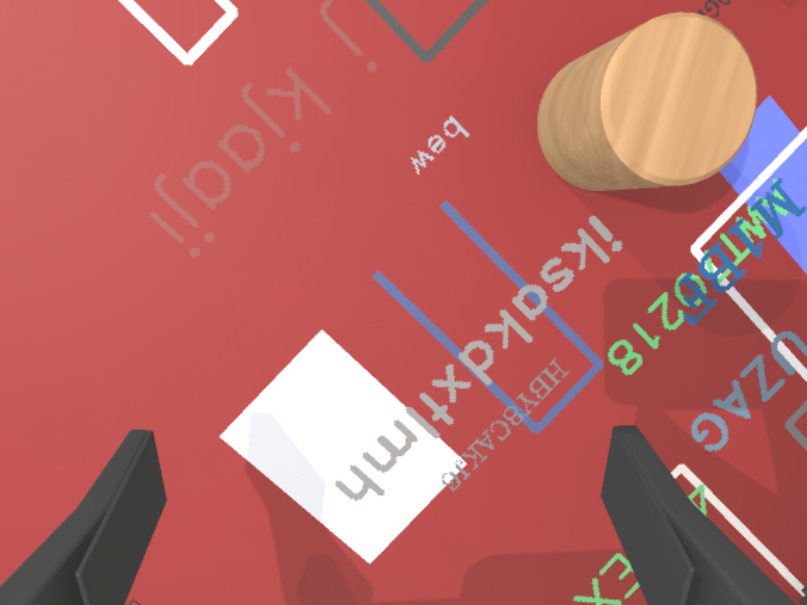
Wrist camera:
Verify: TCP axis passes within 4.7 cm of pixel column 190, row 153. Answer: nope
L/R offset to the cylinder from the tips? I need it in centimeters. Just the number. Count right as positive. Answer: 5.8
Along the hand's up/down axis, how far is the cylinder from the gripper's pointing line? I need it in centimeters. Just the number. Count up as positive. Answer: 6.7
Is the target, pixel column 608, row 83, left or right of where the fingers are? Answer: right
